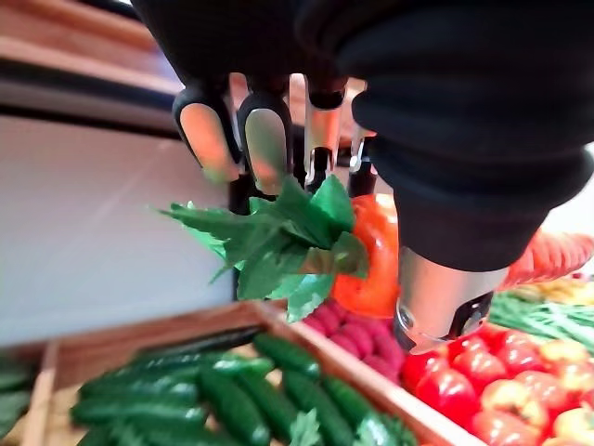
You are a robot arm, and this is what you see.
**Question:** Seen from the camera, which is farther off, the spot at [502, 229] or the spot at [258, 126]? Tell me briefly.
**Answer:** That's the spot at [258, 126].

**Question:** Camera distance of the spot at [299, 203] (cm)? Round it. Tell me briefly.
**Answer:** Around 11 cm.

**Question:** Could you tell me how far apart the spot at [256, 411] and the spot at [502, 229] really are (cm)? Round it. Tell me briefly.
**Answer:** Around 39 cm.

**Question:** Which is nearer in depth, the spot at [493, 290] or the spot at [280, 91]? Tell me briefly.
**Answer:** The spot at [493, 290] sits closer.

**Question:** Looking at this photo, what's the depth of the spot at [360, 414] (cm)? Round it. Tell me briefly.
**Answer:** That's 35 cm.

